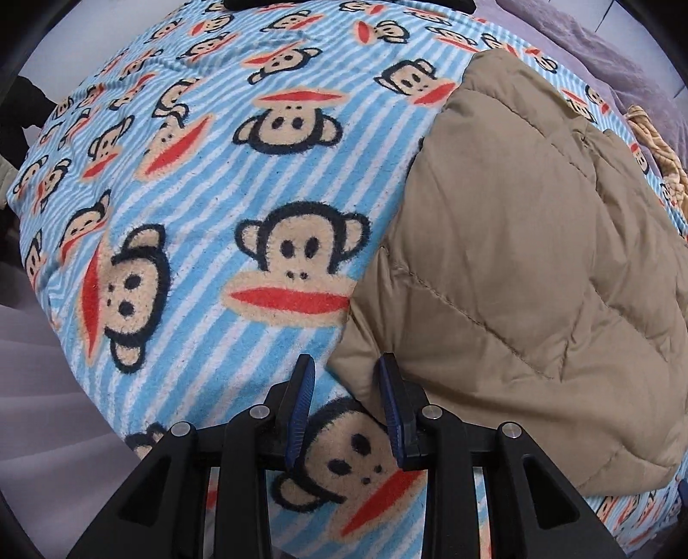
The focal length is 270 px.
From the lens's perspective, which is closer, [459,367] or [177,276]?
[459,367]

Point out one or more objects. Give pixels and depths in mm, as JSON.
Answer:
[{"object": "jacket", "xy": [537, 267], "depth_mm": 88}]

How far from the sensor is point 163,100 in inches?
6.50

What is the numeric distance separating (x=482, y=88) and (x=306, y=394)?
0.594 feet

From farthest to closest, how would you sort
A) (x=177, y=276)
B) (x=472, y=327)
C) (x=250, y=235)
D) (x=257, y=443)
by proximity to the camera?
(x=250, y=235) → (x=177, y=276) → (x=472, y=327) → (x=257, y=443)

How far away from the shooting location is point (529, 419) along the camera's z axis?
9.1 cm

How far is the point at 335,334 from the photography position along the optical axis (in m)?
0.13

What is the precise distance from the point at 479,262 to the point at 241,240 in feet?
0.39

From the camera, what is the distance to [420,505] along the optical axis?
0.331ft

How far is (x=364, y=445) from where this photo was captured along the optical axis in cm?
10.6

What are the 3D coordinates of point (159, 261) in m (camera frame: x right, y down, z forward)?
(-0.101, -0.018, 0.117)

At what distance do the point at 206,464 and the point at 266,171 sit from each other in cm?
15.6

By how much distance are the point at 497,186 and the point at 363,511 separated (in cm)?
16.2

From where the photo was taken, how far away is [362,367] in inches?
4.33

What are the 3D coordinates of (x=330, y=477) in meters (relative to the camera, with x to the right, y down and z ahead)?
(-0.007, 0.084, 0.101)

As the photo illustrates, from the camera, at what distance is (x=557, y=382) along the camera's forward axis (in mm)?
90

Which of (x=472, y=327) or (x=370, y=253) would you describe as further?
(x=370, y=253)

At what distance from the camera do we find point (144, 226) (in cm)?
11.5
